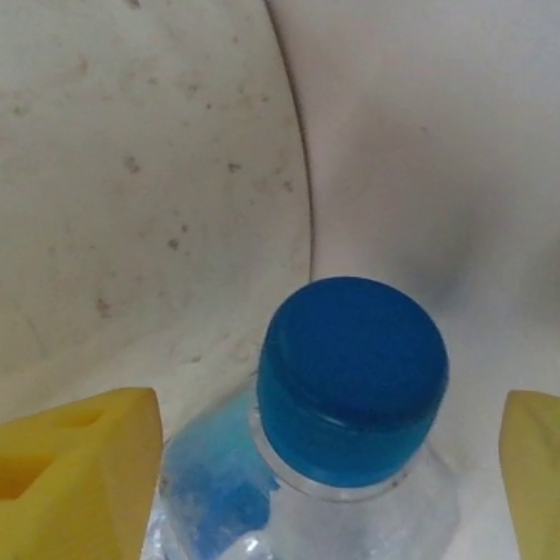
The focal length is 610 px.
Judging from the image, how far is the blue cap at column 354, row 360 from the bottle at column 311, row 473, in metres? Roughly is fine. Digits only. 0.02
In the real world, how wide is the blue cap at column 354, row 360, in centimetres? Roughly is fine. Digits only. 3
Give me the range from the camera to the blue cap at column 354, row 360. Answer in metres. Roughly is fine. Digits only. 0.09
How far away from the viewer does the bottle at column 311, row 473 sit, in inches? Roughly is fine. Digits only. 4
